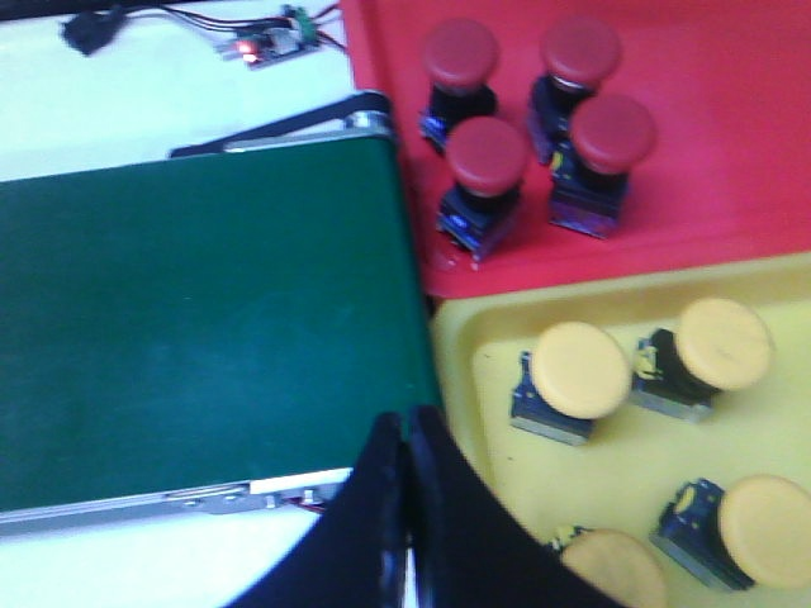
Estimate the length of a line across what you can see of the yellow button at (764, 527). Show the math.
Physical span ≈ 3.8 cm
Endpoints: (764, 475), (764, 584)
Span in the image = 584 - 475 = 109 px
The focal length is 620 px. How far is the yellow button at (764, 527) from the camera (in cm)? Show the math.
Distance from the camera = focal length · physical span / span in the image = 620 · 3.8 / 109 = 21.6 cm
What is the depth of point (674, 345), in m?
0.269
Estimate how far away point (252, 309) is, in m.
0.263
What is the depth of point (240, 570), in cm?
29.1
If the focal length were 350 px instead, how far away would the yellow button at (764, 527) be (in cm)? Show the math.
Distance from the camera = focal length · physical span / span in the image = 350 · 3.8 / 109 = 12.2 cm
